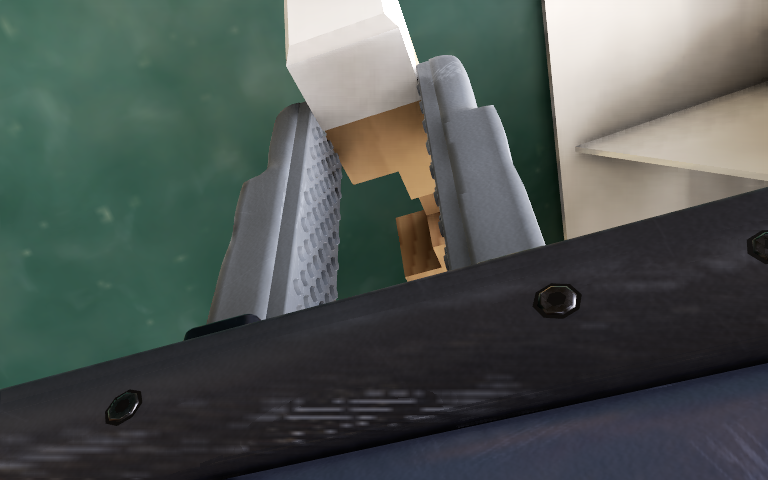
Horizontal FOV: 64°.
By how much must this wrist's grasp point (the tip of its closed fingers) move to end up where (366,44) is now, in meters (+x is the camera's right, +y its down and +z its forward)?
(-0.002, -0.010, -0.023)

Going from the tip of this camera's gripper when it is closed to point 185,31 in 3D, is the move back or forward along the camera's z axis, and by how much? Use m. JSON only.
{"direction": "forward", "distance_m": 0.095}

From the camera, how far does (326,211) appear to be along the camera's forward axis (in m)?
0.133

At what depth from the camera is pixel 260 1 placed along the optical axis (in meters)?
0.254

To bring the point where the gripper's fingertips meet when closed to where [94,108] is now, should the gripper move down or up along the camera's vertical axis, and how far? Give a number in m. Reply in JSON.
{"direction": "up", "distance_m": 0.022}

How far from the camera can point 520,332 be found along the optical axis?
60 millimetres

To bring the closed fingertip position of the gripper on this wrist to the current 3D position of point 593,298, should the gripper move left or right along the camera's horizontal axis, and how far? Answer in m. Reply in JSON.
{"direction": "right", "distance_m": 0.023}

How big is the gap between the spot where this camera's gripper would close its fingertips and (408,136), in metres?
0.010

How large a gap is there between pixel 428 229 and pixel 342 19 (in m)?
0.099

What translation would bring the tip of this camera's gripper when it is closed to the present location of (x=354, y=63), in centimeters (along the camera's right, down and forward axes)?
(-0.5, -0.7, -2.0)

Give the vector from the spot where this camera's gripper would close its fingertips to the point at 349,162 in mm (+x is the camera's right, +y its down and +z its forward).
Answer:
(-7, 11, 6)

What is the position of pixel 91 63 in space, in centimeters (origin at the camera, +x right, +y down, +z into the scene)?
(-11.6, -7.0, 24.1)

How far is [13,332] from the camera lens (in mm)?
266

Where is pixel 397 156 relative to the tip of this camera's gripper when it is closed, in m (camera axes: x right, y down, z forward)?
(0.005, 0.009, 0.006)

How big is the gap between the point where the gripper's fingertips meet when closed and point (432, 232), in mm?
56

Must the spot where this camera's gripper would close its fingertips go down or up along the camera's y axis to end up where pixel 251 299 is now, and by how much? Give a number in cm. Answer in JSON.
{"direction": "down", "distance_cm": 4.1}

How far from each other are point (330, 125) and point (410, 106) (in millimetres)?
20

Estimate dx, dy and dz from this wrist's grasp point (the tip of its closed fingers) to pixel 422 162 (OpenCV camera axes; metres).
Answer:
(0.012, 0.011, 0.009)

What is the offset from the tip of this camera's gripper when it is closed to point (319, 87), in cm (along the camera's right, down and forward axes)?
(-1.3, -0.3, -1.5)
